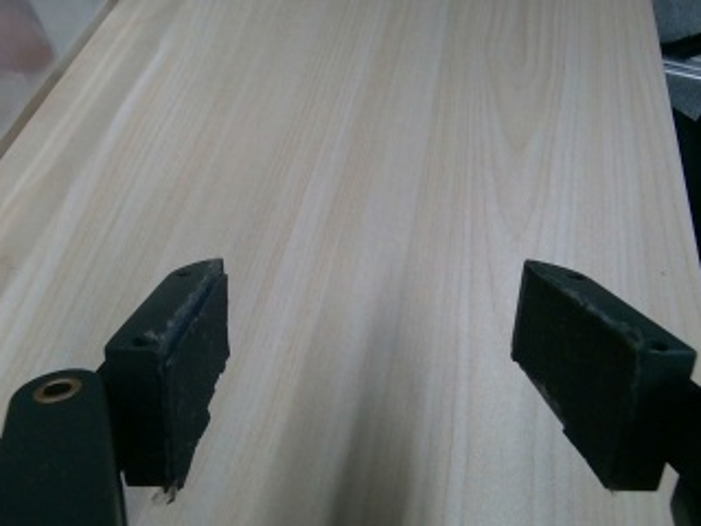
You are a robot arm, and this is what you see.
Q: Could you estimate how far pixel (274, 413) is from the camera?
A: Approximately 13.7 cm.
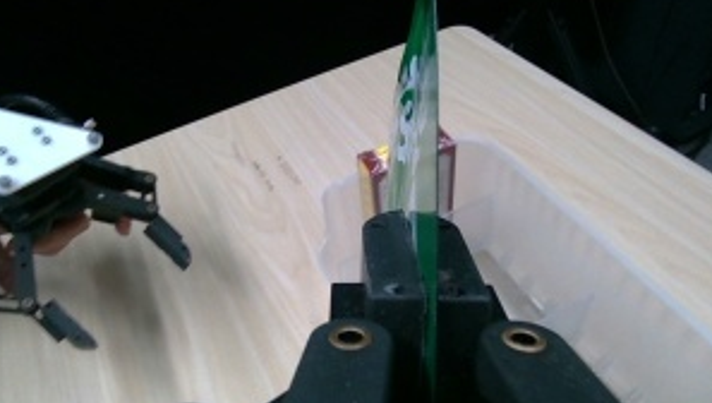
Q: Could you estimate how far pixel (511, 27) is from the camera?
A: Approximately 150.6 cm.
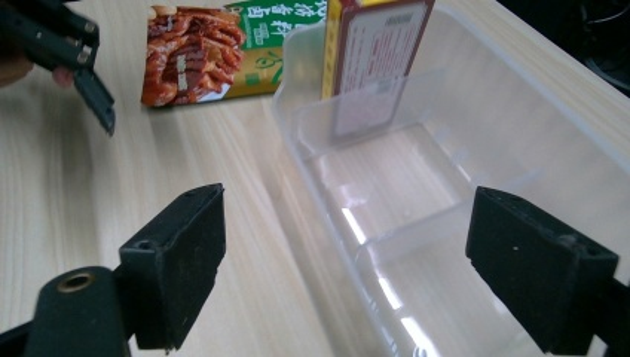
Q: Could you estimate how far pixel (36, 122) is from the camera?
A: Approximately 28.3 cm.
